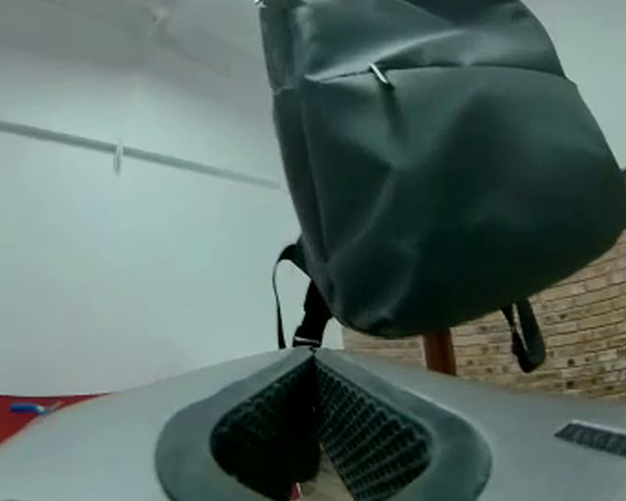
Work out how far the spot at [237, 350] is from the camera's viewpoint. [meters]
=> 1.771m
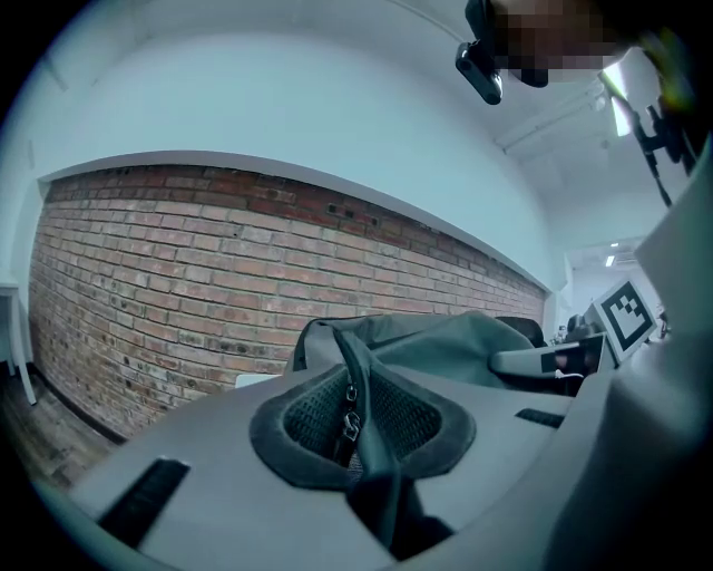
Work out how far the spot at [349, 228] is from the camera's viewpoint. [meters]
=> 0.662m
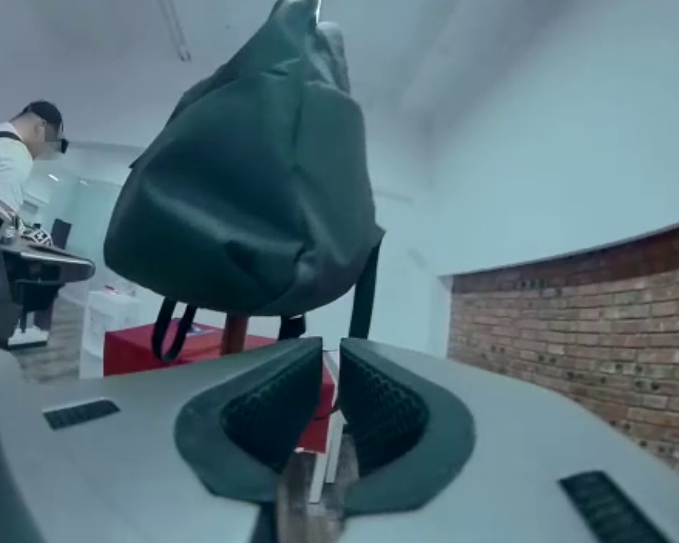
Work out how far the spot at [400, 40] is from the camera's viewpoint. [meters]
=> 1.341m
